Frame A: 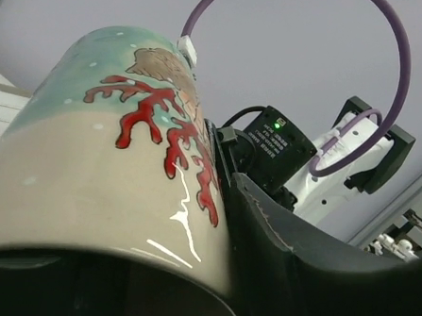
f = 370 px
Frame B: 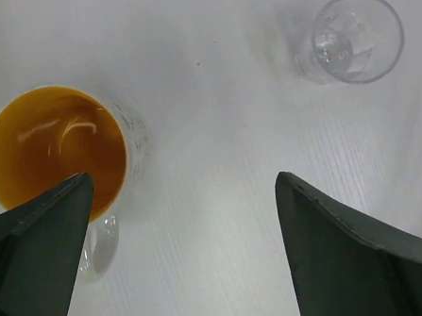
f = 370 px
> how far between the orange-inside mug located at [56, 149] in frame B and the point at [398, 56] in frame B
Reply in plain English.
My estimate is 274 mm.
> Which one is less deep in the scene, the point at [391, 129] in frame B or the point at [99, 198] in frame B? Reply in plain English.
The point at [99, 198] in frame B is nearer the lens.
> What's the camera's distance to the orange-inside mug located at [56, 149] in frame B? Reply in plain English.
It's about 308 mm away.
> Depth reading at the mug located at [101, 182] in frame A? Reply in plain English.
That's 81 mm.
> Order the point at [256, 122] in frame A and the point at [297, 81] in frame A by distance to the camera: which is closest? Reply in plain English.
Looks like the point at [256, 122] in frame A.
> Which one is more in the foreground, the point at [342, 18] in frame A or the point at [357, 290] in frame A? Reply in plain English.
the point at [357, 290] in frame A
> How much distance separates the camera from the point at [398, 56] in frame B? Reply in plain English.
Close to 259 mm.
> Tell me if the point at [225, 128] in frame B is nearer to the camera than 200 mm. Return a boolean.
false
